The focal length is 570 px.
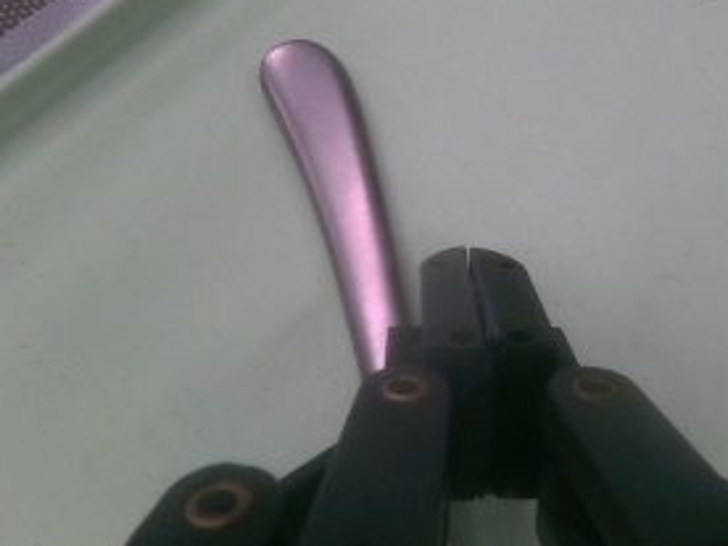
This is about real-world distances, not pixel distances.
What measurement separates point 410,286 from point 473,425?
3.6 cm

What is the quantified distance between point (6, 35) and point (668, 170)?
0.511 feet

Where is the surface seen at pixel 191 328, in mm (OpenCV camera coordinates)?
(-34, 11, 116)

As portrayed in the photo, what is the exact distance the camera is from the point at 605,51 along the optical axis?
129 mm

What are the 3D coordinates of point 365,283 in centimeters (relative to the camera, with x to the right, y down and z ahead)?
(0.1, 0.2, 11.3)

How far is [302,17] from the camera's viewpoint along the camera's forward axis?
0.441ft

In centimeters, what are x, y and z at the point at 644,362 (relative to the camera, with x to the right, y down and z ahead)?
(5.6, 1.8, 11.0)

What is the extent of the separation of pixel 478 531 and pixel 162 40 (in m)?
0.123

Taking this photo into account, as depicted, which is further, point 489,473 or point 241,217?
point 241,217

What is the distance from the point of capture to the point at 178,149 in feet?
0.416

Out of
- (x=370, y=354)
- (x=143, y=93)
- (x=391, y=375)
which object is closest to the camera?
(x=391, y=375)

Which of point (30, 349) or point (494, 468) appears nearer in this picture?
point (494, 468)

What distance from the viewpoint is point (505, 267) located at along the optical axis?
0.300ft

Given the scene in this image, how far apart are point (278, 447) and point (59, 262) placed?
59 millimetres

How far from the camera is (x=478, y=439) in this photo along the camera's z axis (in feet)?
0.237

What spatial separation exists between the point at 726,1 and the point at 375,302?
0.379 ft

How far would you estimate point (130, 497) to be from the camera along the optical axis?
0.357ft

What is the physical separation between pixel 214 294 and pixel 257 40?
2.36 inches

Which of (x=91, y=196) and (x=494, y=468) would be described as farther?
(x=91, y=196)

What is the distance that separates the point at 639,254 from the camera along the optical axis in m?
0.116

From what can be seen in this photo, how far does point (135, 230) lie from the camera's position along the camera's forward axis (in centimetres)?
12.2

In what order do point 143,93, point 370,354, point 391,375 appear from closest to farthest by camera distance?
point 391,375
point 370,354
point 143,93

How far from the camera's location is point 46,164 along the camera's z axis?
12.7 centimetres
